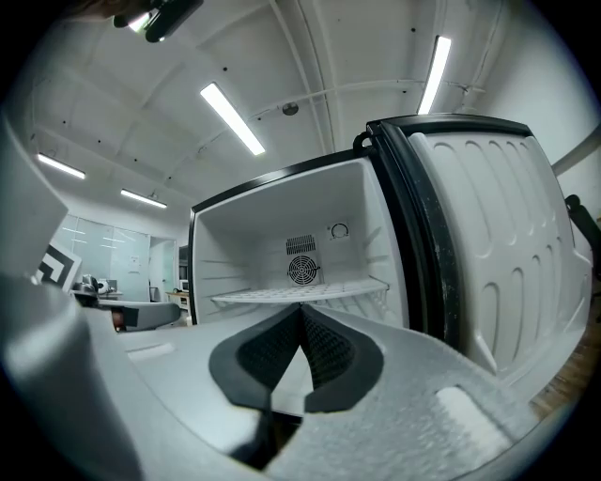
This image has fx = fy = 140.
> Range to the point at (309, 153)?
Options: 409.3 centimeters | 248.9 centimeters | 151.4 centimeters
248.9 centimeters
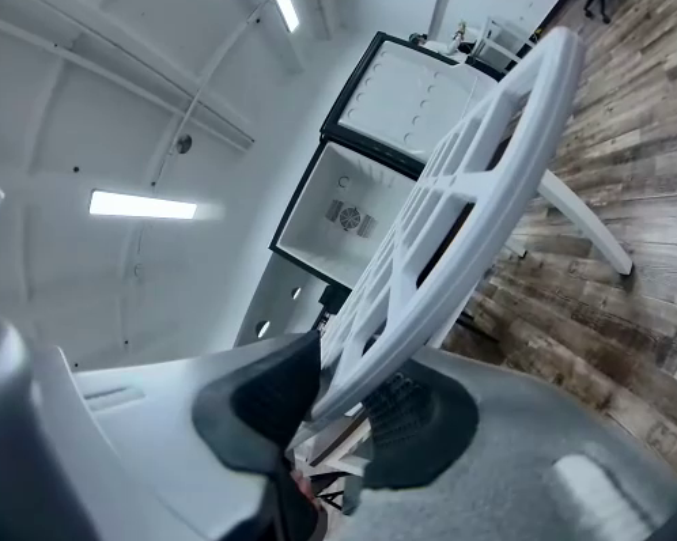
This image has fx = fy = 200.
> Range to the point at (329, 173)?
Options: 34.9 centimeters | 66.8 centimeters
66.8 centimeters
